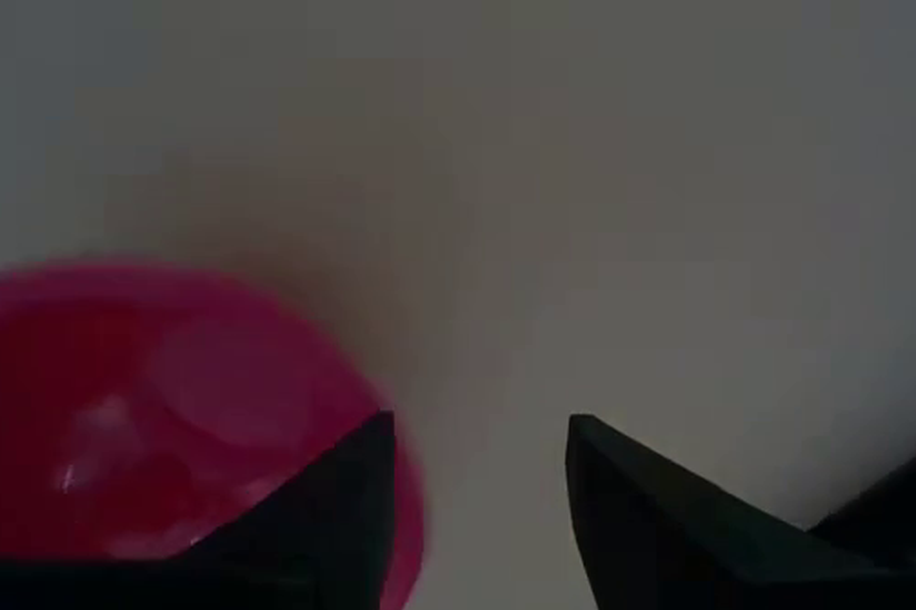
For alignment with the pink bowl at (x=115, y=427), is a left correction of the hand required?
yes
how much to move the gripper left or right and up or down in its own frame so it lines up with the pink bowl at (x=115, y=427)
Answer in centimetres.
The gripper should go 9.0 cm to the left and 2.1 cm down.
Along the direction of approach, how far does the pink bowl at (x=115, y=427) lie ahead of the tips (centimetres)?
Roughly 3.6 cm ahead of the tips.
